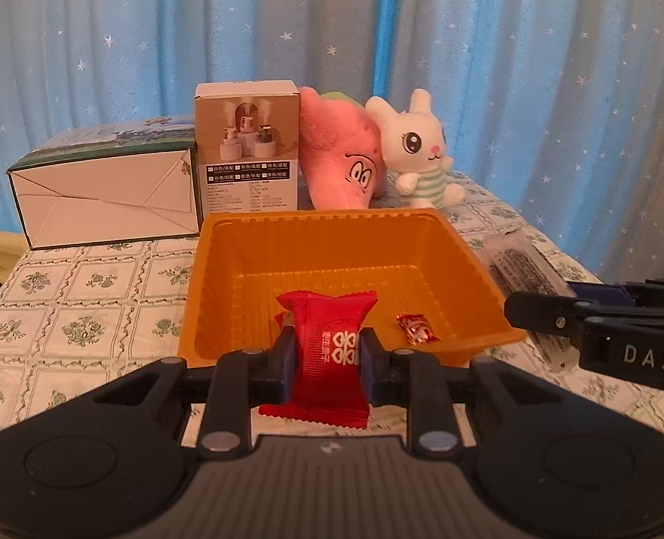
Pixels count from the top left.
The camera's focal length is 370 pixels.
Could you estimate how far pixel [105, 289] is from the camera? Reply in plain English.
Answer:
From the lens, pixel [105, 289] is about 14.7 inches away.
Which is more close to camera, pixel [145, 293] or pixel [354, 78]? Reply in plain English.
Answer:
Looking at pixel [145, 293] and pixel [354, 78], what sits nearer the lens is pixel [145, 293].
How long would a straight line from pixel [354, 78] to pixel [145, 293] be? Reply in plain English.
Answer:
A straight line from pixel [354, 78] to pixel [145, 293] would be 19.9 inches long.
